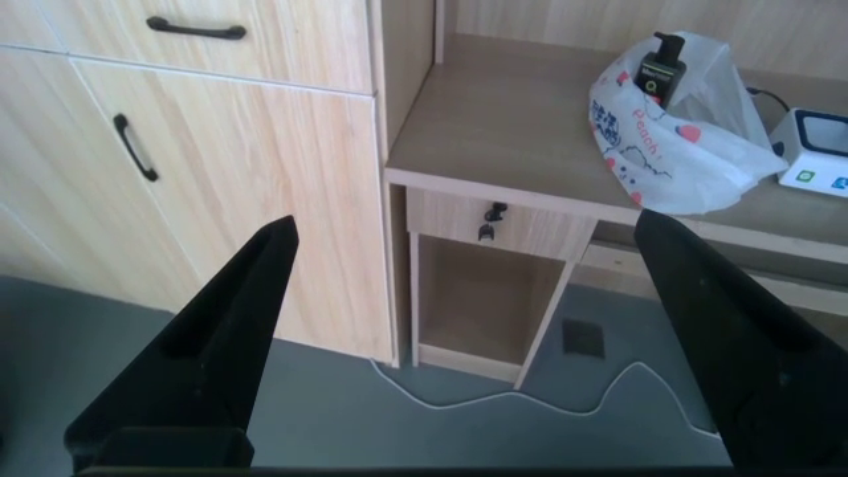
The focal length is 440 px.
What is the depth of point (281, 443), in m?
1.001
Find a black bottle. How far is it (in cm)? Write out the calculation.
Pixel: (659, 73)
Endpoints: (642, 58), (681, 77)
Size in the image = sqrt((681 - 642)^2 + (77 - 58)^2) = 43 px
True size: about 6.1 cm
Depth = focal length * true size / size in the image = 440 * 6.1 / 43 = 62.4 cm
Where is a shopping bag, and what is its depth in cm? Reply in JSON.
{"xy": [689, 139], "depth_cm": 52.0}
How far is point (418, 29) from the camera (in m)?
0.630
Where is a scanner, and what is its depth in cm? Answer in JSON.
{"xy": [819, 137], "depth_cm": 58.0}
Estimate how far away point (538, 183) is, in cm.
59.2
